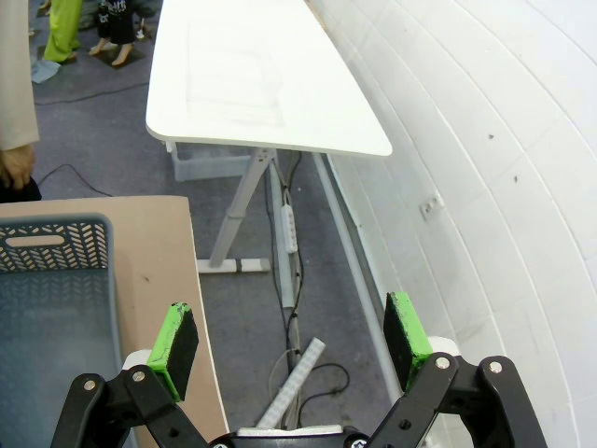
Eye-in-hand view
Is the white table at (253, 76) or is point (326, 275) the farther one from the camera? Tell me briefly.
Point (326, 275), it's more distant.
What's the range from the camera to point (169, 40)? (in metres) No need to be exact. Tell me briefly.
It's 0.7 m away.
Estimate how far from the lens point (276, 260) is. (in metres) No need to be exact. Tell me briefly.
About 1.8 m from the camera.
distance from camera to point (242, 105)? (in metres) No need to be exact. Tell me briefly.
Looks like 0.6 m.
